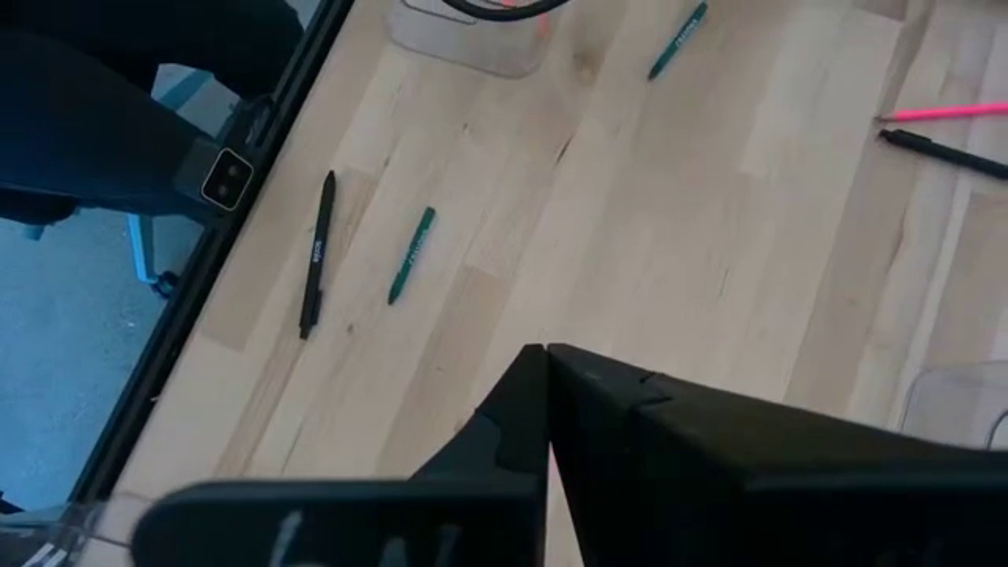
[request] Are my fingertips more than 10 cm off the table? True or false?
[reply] true
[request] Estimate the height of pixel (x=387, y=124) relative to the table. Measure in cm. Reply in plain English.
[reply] Its height is 0.0 cm.
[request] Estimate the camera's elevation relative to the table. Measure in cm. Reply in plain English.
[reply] The camera is at 42.7 cm.
